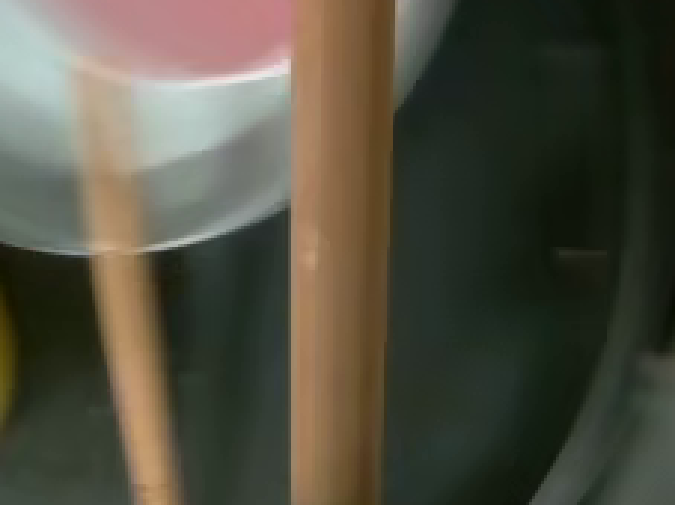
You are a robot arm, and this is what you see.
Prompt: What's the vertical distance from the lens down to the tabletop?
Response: 24.6 centimeters

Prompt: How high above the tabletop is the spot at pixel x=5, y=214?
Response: 1.9 centimeters

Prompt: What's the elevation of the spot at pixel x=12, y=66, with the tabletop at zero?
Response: 0.0 centimeters

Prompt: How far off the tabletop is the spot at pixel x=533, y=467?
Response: 1.6 centimeters

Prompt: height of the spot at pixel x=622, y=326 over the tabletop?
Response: 2.2 centimeters

